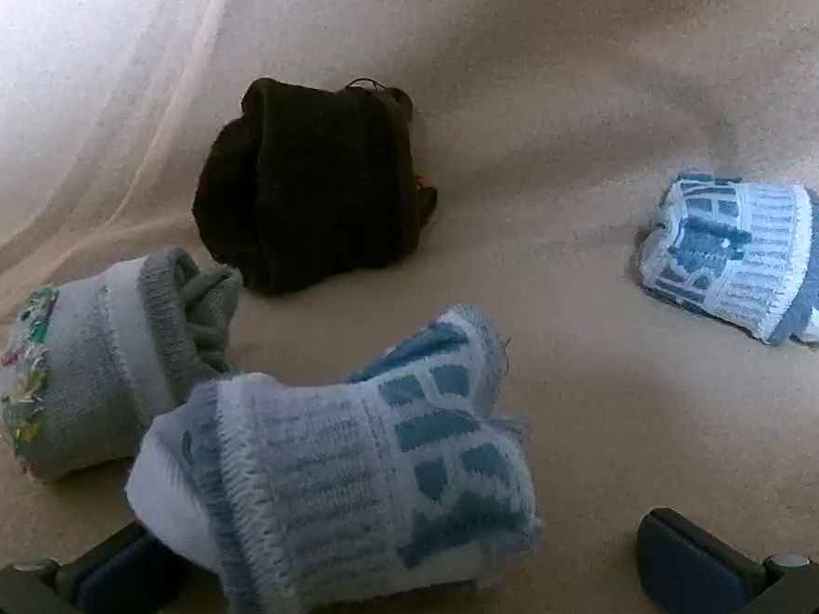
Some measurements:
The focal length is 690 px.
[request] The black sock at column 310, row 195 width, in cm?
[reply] 8.6
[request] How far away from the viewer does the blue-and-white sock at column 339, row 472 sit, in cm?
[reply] 13.2
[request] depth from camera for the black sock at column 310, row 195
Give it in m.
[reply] 0.237
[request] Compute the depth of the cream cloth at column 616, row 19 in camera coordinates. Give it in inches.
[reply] 9.3
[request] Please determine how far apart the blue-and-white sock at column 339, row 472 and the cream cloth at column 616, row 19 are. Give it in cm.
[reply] 21.3
